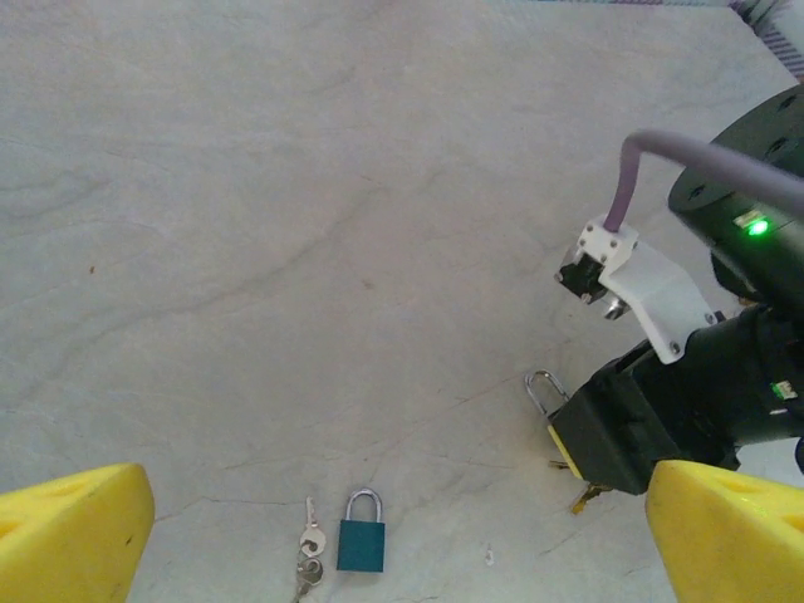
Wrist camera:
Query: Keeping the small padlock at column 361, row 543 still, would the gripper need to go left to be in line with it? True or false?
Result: true
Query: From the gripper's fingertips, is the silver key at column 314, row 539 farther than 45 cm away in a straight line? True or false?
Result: false
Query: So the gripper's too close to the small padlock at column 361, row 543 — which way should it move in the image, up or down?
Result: up
